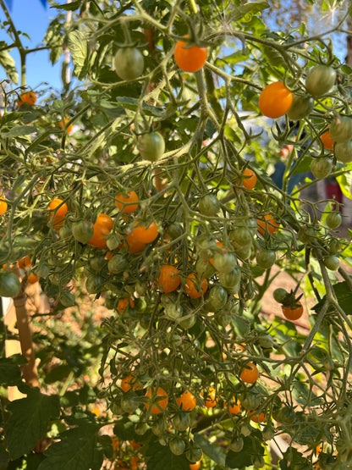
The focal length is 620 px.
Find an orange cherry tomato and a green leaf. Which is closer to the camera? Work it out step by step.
Orange cherry tomato: at (275, 100), depth ≈ 43.9 cm
Green leaf: at (30, 421), depth ≈ 65.7 cm
Comparison: 43.9 < 65.7
Closer to the camera: orange cherry tomato
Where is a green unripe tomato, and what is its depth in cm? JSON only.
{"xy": [129, 63], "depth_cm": 38.1}
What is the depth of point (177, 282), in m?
0.472
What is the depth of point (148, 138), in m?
0.411
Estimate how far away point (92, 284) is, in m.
0.507
